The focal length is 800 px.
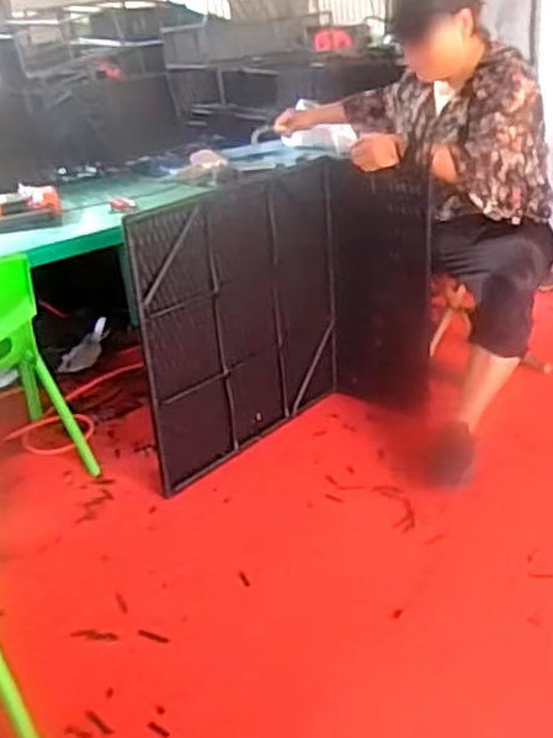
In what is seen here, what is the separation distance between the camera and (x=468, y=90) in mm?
1915

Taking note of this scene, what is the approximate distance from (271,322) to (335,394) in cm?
32.9

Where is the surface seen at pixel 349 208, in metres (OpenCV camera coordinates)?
(0.178, -0.393, 1.964)

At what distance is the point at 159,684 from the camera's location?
1.30 m

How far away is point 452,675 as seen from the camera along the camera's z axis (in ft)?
4.17

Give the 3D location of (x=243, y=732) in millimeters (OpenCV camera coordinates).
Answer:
(-49, 535, 1184)

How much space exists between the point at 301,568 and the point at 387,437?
1.758 ft

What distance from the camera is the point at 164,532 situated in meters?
1.68

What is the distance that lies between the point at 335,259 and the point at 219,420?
1.676 ft

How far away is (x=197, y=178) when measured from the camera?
2.32 metres

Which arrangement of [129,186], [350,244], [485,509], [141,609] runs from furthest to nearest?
[129,186] → [350,244] → [485,509] → [141,609]

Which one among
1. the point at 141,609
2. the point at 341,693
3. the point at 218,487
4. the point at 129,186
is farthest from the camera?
the point at 129,186

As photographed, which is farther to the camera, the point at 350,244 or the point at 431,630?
the point at 350,244

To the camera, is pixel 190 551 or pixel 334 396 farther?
pixel 334 396

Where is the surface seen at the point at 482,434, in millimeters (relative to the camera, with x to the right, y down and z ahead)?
(486, 154, 1885)

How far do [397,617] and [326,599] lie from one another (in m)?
0.13

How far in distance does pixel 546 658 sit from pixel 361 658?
295 mm

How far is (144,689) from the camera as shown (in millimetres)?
1293

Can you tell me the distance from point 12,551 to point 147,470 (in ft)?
1.24

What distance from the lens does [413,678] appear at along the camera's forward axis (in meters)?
1.27

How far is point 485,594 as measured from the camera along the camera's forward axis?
1.43m

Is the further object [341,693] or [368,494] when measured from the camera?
[368,494]

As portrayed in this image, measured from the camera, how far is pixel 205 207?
1658mm
